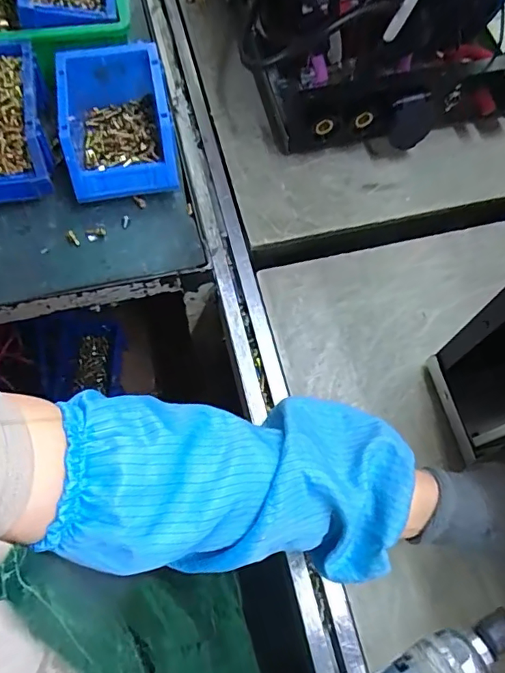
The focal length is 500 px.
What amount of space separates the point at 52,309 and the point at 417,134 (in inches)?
17.45

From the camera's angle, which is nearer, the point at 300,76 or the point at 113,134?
the point at 113,134

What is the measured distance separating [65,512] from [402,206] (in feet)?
1.588

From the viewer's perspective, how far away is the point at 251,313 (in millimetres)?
512

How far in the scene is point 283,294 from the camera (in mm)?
520

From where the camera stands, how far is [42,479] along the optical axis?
24.2 centimetres

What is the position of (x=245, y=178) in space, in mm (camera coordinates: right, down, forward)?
(-8, -187, 584)

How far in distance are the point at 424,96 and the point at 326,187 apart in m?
0.135

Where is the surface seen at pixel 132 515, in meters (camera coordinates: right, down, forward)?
(-0.064, 0.095, 0.263)

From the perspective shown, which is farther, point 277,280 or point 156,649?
point 277,280

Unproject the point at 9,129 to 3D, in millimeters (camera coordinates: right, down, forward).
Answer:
(-252, -215, 508)

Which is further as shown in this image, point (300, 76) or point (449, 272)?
point (300, 76)

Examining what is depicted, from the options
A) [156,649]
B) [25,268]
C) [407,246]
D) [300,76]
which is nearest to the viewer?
[156,649]

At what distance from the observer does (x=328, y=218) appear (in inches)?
22.07

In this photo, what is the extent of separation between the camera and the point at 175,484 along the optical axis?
28.1cm

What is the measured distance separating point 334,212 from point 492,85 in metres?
0.215

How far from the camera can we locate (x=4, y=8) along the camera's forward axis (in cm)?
59.2

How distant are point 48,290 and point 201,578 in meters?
0.344

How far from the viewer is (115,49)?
1.712 feet

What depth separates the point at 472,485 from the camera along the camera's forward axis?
13.89 inches

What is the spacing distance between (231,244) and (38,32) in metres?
0.301

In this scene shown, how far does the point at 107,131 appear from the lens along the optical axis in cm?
55.5

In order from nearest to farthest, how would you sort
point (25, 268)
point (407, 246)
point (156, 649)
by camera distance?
point (156, 649) < point (25, 268) < point (407, 246)
